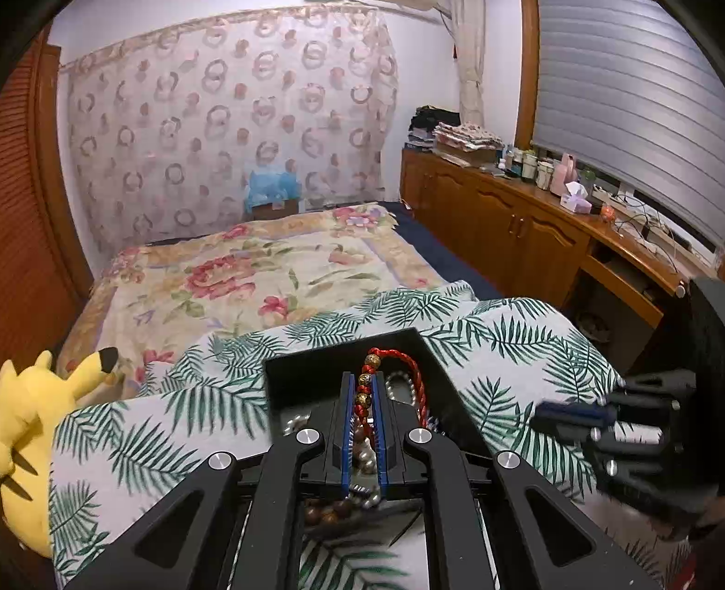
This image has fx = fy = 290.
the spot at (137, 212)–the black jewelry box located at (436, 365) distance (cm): 207
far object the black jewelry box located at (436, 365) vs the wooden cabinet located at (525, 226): wooden cabinet
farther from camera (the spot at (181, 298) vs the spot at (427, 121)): spot at (427, 121)
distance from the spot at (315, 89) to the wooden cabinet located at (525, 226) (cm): 151
